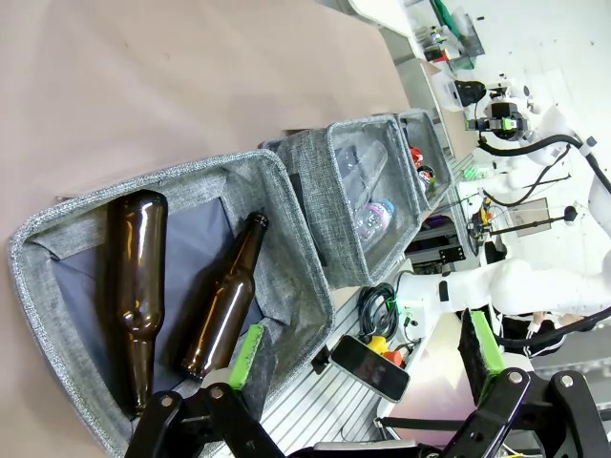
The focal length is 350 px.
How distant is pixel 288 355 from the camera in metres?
0.377

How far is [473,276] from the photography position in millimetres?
847

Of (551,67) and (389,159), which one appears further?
(551,67)

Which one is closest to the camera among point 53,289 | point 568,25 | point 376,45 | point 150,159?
point 53,289

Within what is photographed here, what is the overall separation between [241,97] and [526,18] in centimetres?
343.3

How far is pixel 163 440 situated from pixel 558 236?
3722 mm

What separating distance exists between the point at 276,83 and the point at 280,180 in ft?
0.770

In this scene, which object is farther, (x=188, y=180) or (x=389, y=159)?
(x=389, y=159)

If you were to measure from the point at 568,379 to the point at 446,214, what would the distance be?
1.997m

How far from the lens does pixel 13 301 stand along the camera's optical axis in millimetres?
207

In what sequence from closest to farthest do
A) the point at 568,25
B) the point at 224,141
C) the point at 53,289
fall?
the point at 53,289
the point at 224,141
the point at 568,25

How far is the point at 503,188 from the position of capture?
1.870 metres

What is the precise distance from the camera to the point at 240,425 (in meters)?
0.084

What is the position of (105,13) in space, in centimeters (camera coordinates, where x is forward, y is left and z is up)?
(29.4, 23.1, 25.5)

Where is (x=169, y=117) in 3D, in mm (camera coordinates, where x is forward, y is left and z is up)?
(359, 155, 132)

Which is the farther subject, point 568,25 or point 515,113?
point 568,25

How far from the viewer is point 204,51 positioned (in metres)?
0.410

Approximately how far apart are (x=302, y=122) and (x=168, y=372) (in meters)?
0.427

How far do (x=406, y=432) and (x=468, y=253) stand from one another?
1529mm

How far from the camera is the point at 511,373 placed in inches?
3.49

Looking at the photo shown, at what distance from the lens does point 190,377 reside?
1.024 feet

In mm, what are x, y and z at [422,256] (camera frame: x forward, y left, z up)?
(2324, -816, -154)

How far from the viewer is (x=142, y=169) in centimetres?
32.7
